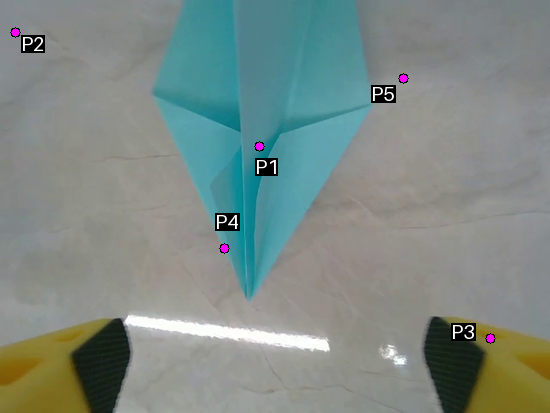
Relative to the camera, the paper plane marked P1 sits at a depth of 174 millimeters.
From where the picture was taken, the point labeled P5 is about 179 millimeters away.
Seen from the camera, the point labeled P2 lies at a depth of 190 millimeters.
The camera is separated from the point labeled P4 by 204 millimeters.
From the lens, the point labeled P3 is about 74 millimeters away.
